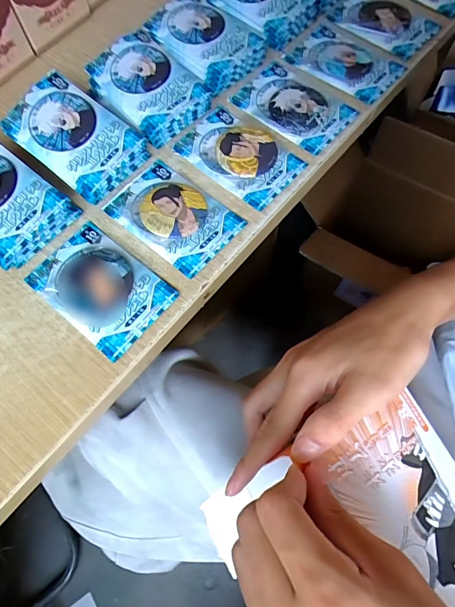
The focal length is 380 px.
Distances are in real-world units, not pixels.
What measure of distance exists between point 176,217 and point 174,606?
0.906 meters

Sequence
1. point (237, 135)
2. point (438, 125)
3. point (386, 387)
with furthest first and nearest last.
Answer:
point (438, 125), point (237, 135), point (386, 387)

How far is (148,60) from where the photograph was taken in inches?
13.78

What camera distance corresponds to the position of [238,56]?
1.190 ft

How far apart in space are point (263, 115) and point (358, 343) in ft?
0.812

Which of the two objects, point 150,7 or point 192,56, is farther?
point 150,7

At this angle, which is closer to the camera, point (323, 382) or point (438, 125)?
point (323, 382)

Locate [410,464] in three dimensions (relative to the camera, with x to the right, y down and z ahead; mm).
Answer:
(121, 106, 249)

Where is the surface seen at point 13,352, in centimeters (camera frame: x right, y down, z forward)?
(-15.6, 3.6, 27.7)

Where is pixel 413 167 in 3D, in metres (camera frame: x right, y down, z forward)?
(0.361, -0.265, 0.735)

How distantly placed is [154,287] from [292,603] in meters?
0.208

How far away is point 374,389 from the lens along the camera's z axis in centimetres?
21.3

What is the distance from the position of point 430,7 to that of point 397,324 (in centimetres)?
41.1

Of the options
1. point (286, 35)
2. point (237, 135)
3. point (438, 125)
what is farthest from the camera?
point (438, 125)

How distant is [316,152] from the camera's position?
0.346m

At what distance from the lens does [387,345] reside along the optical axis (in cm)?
22.6

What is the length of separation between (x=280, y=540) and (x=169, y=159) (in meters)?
0.307

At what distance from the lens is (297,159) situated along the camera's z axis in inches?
13.47

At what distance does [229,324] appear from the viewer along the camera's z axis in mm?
1077

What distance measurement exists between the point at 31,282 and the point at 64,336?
0.178ft

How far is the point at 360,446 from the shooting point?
239 millimetres

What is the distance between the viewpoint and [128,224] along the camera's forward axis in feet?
1.022

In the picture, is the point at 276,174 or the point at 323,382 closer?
the point at 323,382
